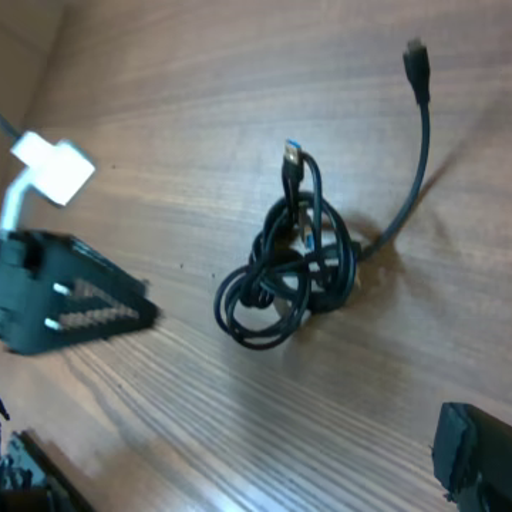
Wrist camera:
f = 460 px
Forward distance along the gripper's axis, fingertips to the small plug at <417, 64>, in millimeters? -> About 270 millimetres, forward only.
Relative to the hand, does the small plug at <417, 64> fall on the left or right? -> Easy: right.
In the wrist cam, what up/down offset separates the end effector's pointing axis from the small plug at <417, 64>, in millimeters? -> I'd say 59 millimetres up.
